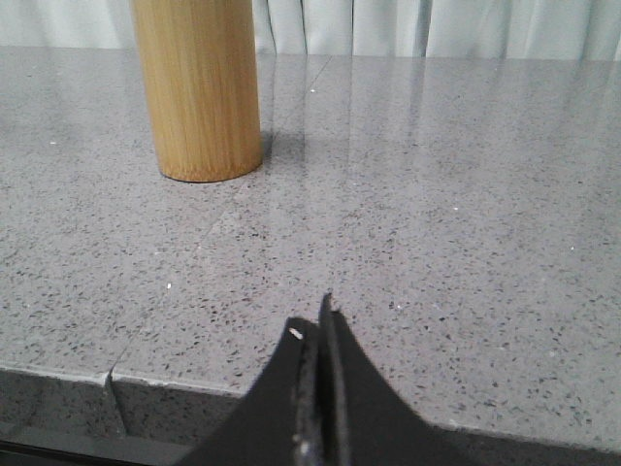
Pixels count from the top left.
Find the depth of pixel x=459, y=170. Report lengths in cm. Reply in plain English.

36.2 centimeters or so.

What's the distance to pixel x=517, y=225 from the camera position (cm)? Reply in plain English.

I'd say 29.0 centimeters.

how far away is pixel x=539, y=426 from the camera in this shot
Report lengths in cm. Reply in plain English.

The depth is 17.0 centimeters.

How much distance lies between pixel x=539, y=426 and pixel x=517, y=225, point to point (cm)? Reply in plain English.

Roughly 14.6 centimeters.

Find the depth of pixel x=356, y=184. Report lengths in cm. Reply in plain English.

About 34.3 centimeters.

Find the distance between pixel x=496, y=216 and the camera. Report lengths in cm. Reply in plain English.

The camera is 30.1 centimeters from pixel x=496, y=216.

